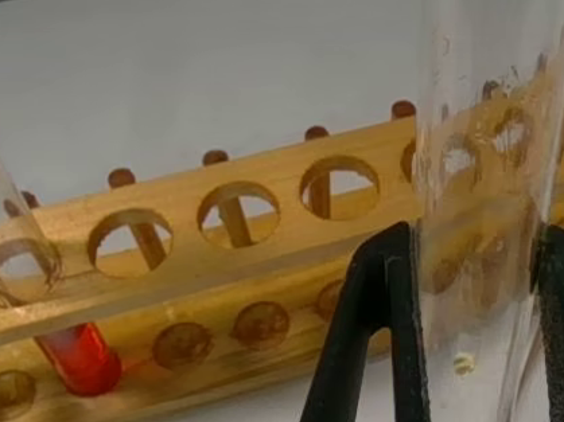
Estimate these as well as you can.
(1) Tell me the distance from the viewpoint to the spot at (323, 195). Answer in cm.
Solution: Roughly 26.1 centimetres.
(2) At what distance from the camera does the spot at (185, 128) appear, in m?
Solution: Roughly 0.375 metres.
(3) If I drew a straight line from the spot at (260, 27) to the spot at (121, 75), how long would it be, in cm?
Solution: Roughly 6.5 centimetres.
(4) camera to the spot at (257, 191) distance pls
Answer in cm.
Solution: Roughly 25.1 centimetres.
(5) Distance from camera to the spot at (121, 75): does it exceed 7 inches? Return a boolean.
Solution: True
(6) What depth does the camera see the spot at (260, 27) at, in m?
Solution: Roughly 0.404 metres.
